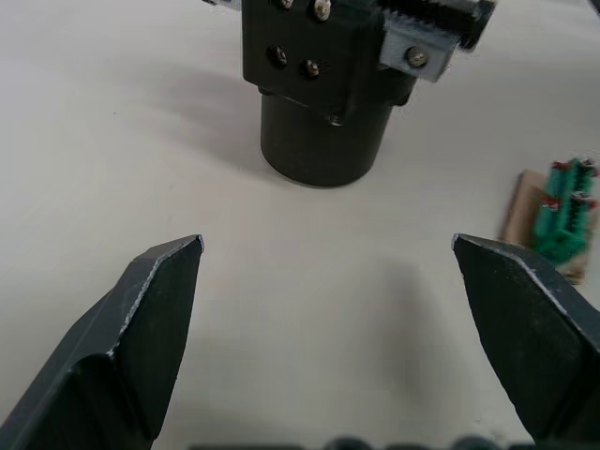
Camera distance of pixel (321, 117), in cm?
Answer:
Maybe 10.8 centimeters.
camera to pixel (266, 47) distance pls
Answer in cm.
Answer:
It's roughly 9.2 centimeters from the lens.
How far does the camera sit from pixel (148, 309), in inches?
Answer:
It's roughly 2.6 inches from the lens.
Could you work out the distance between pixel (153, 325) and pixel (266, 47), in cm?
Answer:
Somewhere around 7.0 centimeters.
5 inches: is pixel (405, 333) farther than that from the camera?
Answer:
No.
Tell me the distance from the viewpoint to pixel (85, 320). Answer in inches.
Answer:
It's 2.4 inches away.
